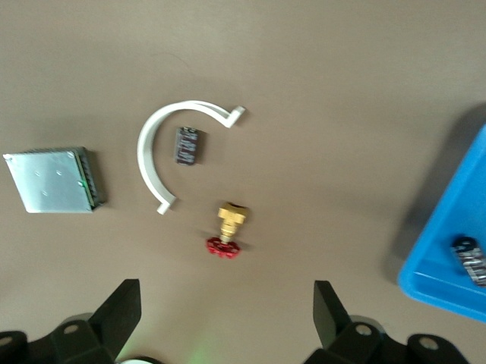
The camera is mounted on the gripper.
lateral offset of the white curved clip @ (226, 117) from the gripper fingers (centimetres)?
About 1.4 cm to the left.

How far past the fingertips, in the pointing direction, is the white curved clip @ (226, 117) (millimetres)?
About 217 mm.

